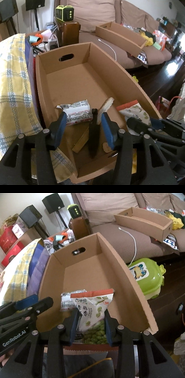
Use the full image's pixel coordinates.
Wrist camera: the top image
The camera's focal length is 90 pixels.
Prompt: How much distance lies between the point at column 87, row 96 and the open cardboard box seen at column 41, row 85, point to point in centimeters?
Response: 16.2 cm

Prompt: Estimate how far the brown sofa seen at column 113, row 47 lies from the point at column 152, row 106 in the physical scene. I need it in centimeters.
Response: 47.5 cm

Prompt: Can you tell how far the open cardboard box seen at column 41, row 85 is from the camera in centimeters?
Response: 18.8 cm

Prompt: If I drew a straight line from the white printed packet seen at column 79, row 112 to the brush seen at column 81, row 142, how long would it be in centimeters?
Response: 8.8 cm

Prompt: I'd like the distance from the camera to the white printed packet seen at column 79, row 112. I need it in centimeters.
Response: 23.1 cm

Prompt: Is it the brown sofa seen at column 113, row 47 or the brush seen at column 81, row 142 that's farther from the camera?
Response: the brown sofa

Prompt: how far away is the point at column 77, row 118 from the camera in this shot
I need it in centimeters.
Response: 22.6 cm

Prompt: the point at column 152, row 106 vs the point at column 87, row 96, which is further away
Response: the point at column 87, row 96

